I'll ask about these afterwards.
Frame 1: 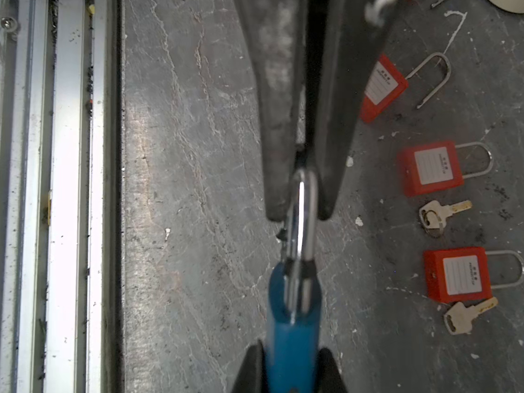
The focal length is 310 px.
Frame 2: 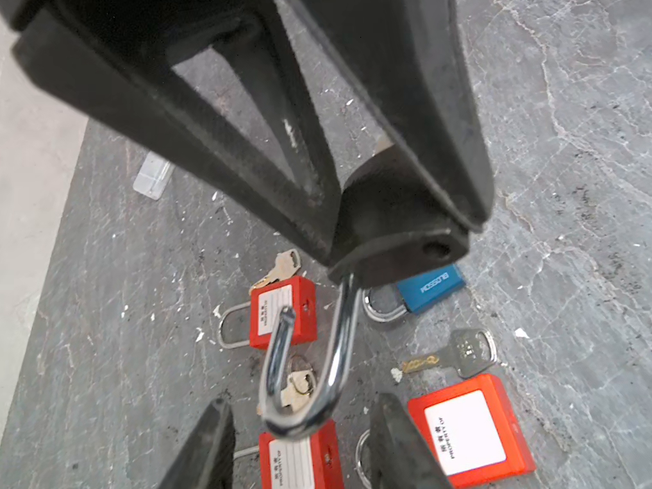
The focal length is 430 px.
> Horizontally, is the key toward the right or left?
Right
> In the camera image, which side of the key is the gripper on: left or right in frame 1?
Left
